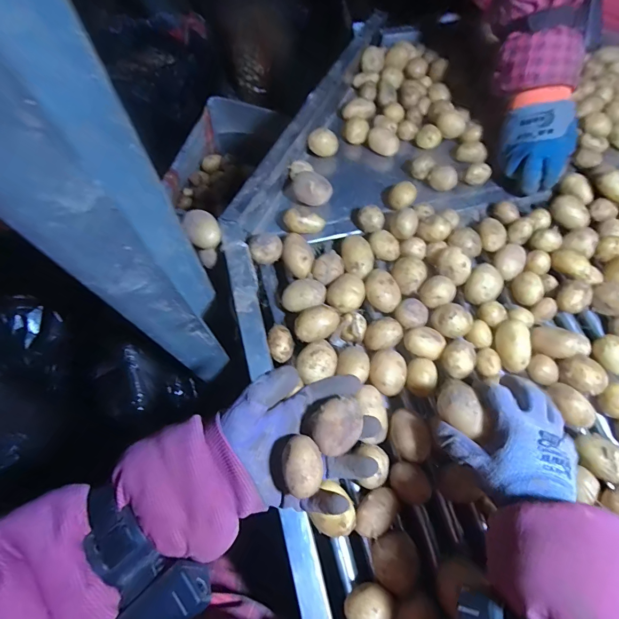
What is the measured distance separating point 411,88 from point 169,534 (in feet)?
2.32

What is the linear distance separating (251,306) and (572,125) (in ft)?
1.62

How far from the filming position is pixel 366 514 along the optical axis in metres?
0.38

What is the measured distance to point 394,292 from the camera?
0.48 m

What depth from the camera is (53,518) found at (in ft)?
0.85

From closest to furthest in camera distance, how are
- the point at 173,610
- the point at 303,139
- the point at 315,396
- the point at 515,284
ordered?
the point at 173,610 < the point at 315,396 < the point at 515,284 < the point at 303,139

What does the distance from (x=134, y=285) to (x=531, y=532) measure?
30.5cm

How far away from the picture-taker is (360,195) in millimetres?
592

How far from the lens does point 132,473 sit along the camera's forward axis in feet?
0.91

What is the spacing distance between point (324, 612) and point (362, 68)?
2.524 ft

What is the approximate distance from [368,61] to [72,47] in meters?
0.60

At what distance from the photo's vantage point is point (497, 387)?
1.166ft

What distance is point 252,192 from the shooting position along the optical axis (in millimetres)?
513

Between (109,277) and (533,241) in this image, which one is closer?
(109,277)

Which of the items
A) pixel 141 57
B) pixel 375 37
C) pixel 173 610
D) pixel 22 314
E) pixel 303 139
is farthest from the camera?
pixel 141 57

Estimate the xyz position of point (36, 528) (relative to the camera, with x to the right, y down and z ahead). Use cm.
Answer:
(-18.1, 14.5, 25.4)

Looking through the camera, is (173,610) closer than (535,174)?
Yes

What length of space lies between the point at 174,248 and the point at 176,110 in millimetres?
1220

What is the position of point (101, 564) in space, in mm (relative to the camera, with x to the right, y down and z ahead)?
(-138, 169, 254)

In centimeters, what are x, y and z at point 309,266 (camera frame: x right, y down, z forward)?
(0.0, -5.6, 49.5)

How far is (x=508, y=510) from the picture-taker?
0.903 ft

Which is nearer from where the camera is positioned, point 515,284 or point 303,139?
point 515,284

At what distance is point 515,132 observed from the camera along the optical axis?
20.65 inches
